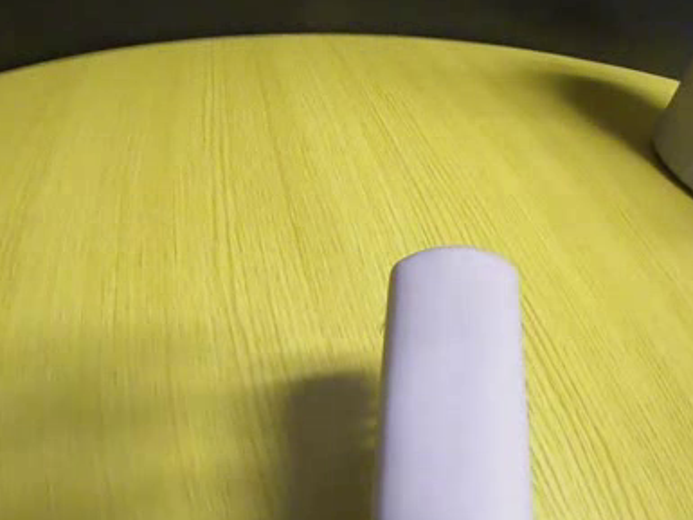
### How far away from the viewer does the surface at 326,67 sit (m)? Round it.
0.45 meters

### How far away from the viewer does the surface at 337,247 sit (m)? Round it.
0.28 meters

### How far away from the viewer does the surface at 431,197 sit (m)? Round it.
0.33 meters

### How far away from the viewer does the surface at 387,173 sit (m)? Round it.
0.34 meters

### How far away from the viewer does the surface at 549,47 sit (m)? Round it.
0.55 meters

